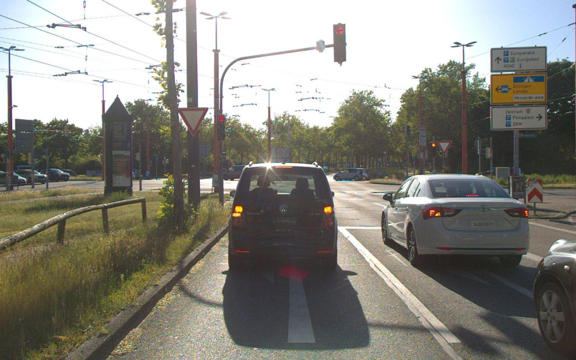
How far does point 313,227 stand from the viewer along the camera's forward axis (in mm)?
7938

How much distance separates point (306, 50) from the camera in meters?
17.4

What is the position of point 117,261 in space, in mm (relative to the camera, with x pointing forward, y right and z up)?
(7356, -2312, -1046)

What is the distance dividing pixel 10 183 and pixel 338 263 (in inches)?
1948

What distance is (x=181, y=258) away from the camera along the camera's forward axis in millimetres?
8359

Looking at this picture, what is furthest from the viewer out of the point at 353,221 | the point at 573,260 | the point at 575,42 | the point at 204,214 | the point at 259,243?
the point at 575,42

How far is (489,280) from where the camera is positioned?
7.61 meters

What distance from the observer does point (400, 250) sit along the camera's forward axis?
34.9 ft

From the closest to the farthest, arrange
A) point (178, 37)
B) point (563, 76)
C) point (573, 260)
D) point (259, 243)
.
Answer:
point (573, 260) → point (259, 243) → point (178, 37) → point (563, 76)

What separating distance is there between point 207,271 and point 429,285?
10.6 feet

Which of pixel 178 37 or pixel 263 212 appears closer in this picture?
pixel 263 212

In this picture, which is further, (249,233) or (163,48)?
(163,48)

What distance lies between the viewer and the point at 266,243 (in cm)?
789

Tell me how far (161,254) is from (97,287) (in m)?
2.49

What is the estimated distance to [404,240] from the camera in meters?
10.0

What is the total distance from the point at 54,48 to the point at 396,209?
17.4m

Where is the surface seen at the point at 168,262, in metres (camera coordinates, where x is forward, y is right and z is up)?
(8.20, -1.81, -1.19)

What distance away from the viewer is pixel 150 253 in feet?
28.7

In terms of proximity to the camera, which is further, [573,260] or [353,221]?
[353,221]

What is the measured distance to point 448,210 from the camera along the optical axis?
8.09m

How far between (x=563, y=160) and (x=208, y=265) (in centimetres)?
6904

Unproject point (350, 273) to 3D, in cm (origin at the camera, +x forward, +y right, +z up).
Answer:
(815, 94, -134)

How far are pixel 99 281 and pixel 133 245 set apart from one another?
214 cm
